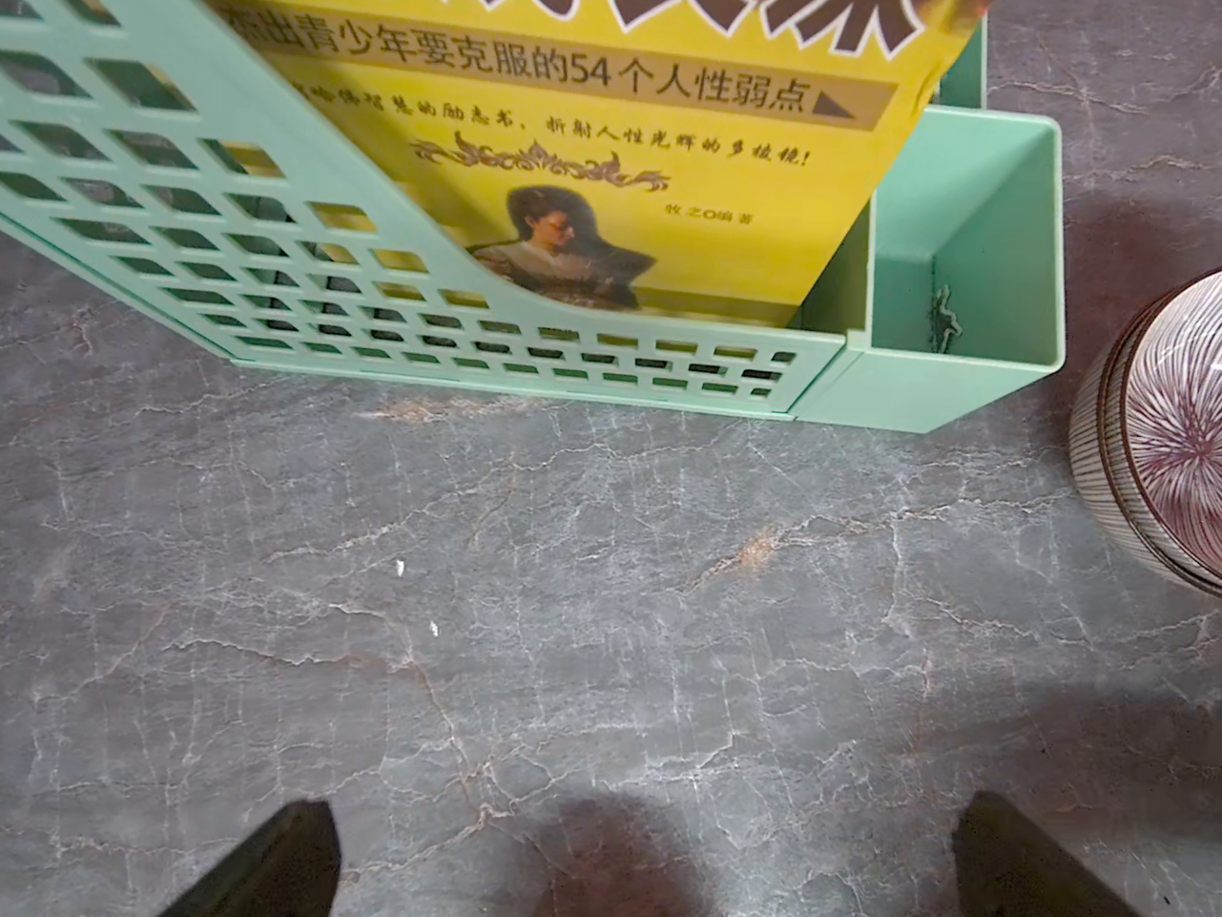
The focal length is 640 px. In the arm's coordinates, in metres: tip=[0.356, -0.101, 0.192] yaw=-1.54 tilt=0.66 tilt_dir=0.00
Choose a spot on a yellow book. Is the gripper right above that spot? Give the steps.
Yellow book: at (626, 144)
Where the gripper would land: (633, 674)
Gap right in the image ≈ -0.002 m
Gap up in the image ≈ 0.128 m
Image right, in the arm's axes = (cos(yaw), sin(yaw)) = (cos(-1.54), sin(-1.54)) = (0.031, -1.000)
Image up, in the arm's axes = (-sin(yaw), cos(yaw)) = (1.000, 0.031)
Move = gap right × image right + gap up × image up = -0.002 × (0.031, -1.000) + 0.128 × (1.000, 0.031) = (0.128, 0.006) m
Target = tip + move = (0.356, -0.101) + (0.128, 0.006) = (0.484, -0.095) m
Distance to move = √(0.128² + 0.006²) = 0.128 m
Lined up (within 0.02 m)? 0.128 ≥ 0.02, so no
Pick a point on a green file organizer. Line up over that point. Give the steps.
Green file organizer: at (30, 144)
Where the gripper would land: (633, 674)
Gap right in the image ≈ -0.137 m
Gap up in the image ≈ 0.126 m
Image right, in the arm's axes = (cos(yaw), sin(yaw)) = (cos(-1.54), sin(-1.54)) = (0.031, -1.000)
Image up, in the arm's axes = (-sin(yaw), cos(yaw)) = (1.000, 0.031)
Move = gap right × image right + gap up × image up = -0.137 × (0.031, -1.000) + 0.126 × (1.000, 0.031) = (0.122, 0.141) m
Target = tip + move = (0.356, -0.101) + (0.122, 0.141) = (0.478, 0.040) m
Distance to move = √(0.122² + 0.141²) = 0.186 m
Lined up already (within 0.02 m)? 0.186 ≥ 0.02, so no
